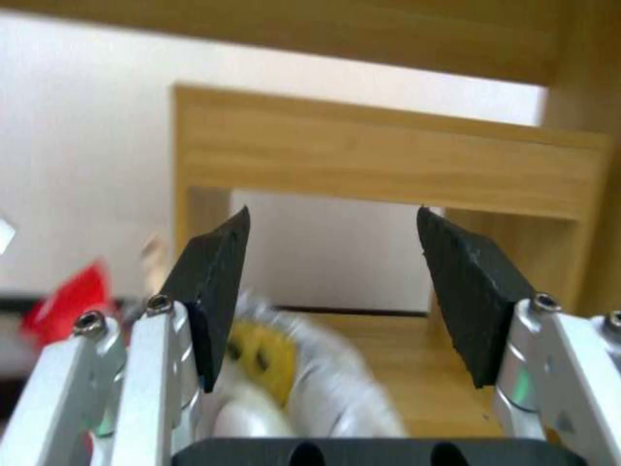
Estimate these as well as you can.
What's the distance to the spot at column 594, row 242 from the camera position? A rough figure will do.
around 422mm
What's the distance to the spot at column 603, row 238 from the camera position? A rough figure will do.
around 412mm
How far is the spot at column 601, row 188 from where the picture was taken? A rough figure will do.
around 402mm
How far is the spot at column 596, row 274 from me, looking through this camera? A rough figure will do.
around 420mm
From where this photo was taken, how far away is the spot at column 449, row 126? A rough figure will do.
around 374mm
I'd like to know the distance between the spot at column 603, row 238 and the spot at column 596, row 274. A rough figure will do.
around 38mm
